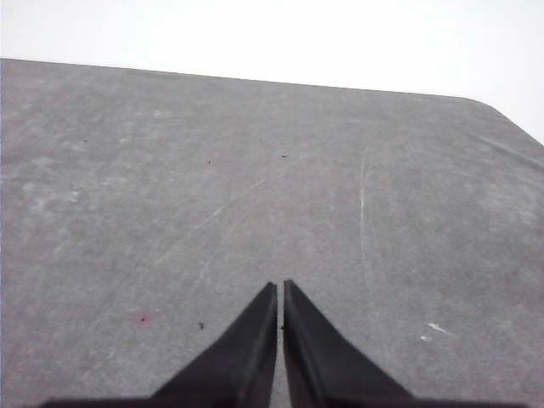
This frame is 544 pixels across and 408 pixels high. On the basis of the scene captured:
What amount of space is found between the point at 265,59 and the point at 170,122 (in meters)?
0.259

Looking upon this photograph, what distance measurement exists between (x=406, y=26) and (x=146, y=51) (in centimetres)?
44.6

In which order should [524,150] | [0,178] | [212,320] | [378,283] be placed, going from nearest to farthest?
[212,320], [378,283], [0,178], [524,150]

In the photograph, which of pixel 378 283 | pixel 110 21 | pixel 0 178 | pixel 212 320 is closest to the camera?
pixel 212 320

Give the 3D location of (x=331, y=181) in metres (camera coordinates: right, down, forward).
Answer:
(0.057, -0.023, 0.414)

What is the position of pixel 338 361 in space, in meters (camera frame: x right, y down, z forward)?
(0.012, 0.032, 0.078)

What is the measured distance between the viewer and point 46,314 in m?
0.242

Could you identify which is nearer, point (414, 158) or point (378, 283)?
point (378, 283)

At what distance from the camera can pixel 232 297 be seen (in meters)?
0.267

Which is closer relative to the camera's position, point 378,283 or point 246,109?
point 378,283

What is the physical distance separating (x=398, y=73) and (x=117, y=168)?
0.521m

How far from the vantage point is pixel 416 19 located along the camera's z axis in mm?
645

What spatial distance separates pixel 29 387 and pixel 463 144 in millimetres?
537

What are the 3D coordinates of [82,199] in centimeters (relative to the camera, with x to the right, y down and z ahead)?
(-17.6, -0.3, 34.5)

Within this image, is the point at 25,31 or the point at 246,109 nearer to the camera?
the point at 246,109

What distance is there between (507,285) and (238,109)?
40.9 centimetres

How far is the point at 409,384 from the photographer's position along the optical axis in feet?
0.740

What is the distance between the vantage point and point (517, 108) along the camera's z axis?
2.387 ft

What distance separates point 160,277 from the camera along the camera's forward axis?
276mm

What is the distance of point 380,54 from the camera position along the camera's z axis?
0.675 m

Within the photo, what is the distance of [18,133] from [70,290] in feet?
0.905

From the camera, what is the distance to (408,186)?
0.420m

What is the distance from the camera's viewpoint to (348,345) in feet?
0.277
